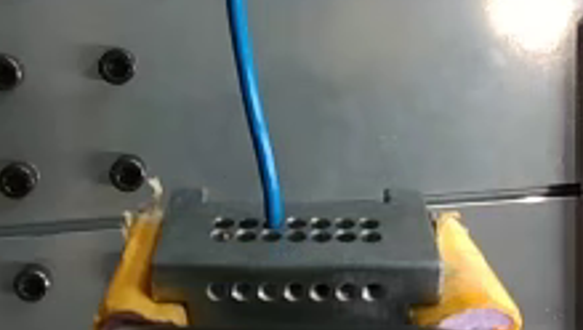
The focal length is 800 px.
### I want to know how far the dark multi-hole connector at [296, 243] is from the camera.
11.6 cm.

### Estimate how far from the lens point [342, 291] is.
11.3 cm.

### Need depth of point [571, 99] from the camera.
22.8 cm.

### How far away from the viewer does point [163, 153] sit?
22.5 cm.

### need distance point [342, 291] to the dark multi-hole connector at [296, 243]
1.0 cm.

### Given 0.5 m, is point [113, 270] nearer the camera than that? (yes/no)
Yes.

